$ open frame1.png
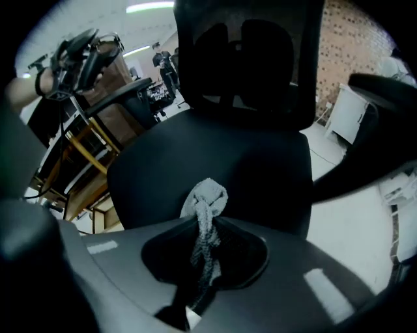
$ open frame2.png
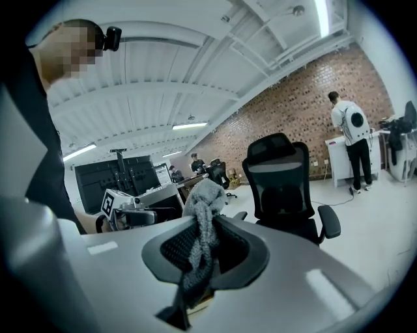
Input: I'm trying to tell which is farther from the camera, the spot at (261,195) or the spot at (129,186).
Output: spot at (129,186)
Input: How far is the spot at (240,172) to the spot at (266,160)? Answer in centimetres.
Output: 280.9
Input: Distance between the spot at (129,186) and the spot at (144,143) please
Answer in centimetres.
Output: 307.3
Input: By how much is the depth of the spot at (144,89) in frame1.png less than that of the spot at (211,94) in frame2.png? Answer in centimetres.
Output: 130.9
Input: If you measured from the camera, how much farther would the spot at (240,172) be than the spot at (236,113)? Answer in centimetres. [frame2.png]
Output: 57.2
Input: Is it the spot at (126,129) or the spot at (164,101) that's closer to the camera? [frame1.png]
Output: spot at (126,129)
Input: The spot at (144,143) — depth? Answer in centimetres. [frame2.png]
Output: 347.0
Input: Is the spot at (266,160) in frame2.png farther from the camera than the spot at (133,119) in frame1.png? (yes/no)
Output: yes
